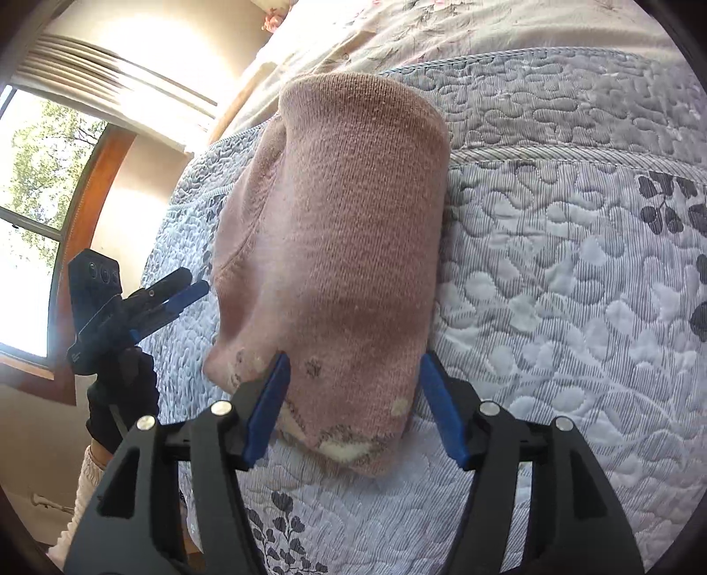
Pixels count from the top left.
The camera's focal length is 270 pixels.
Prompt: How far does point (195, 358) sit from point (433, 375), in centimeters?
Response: 34.9 centimeters.

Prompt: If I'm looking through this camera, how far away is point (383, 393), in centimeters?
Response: 15.2 centimeters.

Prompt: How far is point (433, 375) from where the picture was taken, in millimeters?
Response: 106 millimeters.

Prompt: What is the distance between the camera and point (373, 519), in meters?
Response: 0.146 meters.

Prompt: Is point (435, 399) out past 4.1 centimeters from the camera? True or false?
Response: True.

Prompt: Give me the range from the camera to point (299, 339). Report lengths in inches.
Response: 6.4 inches.

